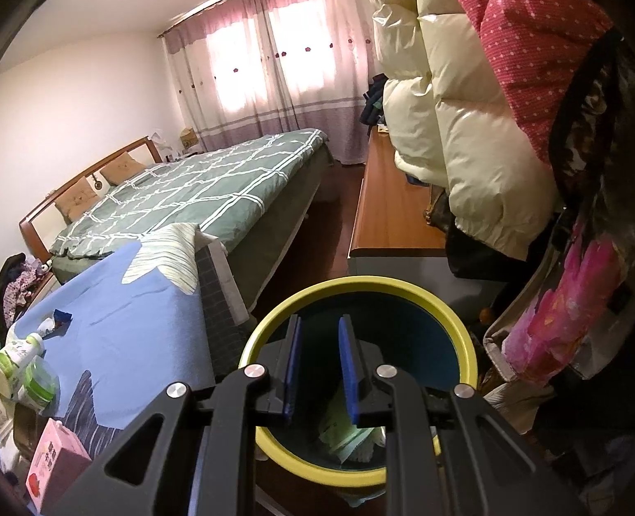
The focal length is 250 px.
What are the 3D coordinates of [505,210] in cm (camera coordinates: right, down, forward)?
(14.7, -3.8, 15.6)

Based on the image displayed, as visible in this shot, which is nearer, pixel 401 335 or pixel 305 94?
pixel 401 335

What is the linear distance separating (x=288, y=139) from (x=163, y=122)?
2287mm

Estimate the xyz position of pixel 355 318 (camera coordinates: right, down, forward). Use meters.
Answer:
(0.051, 0.081, 0.331)

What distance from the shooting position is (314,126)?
2.658m

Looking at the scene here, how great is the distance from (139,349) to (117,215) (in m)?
1.802

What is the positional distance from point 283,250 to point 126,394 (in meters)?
1.119

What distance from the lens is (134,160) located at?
2.151m

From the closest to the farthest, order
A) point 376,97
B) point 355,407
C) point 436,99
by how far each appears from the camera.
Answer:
point 355,407 < point 436,99 < point 376,97

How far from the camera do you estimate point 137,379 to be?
0.182 m

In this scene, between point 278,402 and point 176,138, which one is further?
point 176,138

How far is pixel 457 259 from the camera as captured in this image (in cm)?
34.6

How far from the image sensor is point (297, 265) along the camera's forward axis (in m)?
1.639

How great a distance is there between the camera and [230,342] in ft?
1.882

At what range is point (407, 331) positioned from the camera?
30.5 centimetres

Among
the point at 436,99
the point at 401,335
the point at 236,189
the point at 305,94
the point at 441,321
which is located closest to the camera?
the point at 436,99

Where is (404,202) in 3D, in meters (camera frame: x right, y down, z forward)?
(0.263, -0.169, 0.721)

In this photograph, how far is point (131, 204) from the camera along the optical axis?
1.525 m

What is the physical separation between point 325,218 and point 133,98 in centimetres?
293.1

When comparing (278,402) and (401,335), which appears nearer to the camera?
(278,402)

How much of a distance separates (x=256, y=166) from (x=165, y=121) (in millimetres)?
2611

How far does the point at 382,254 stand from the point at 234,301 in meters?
0.358

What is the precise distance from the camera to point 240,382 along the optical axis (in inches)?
3.12
